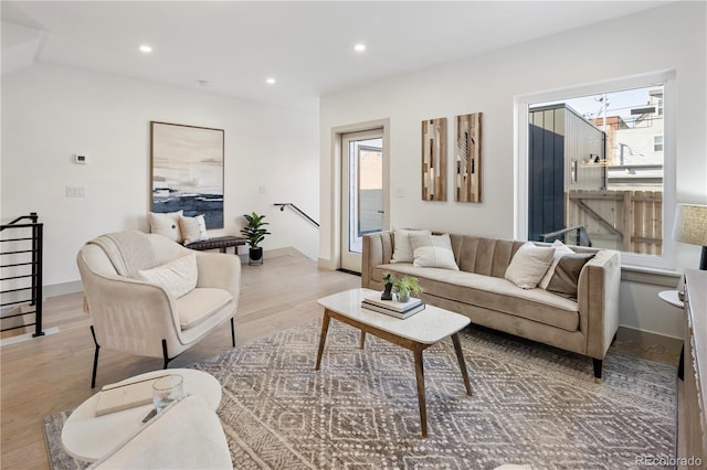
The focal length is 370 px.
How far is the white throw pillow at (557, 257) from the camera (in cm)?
295.3
